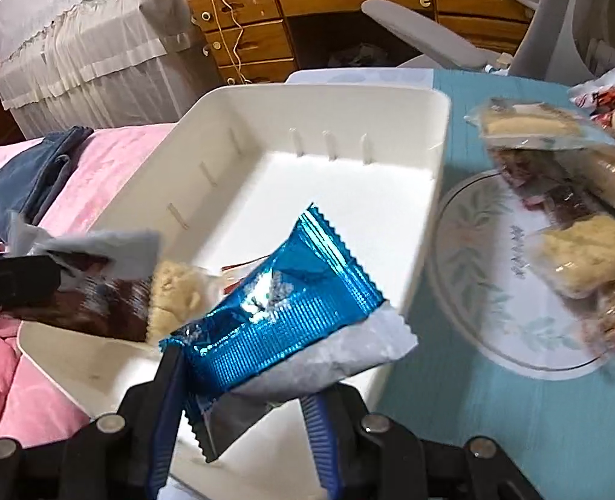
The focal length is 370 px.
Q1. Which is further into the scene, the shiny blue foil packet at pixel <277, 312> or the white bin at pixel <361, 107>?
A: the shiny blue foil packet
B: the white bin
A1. B

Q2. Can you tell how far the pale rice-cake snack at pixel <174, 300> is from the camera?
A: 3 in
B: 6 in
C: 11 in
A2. C

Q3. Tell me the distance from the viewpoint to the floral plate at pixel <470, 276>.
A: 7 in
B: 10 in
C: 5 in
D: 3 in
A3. B

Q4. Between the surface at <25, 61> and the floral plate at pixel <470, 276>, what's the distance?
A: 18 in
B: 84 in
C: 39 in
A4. B

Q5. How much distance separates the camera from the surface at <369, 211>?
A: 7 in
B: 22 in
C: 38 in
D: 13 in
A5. D

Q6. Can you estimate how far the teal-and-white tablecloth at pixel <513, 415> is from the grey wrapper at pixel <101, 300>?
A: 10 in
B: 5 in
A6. A

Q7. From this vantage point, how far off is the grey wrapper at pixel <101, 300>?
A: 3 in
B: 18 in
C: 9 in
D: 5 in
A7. D

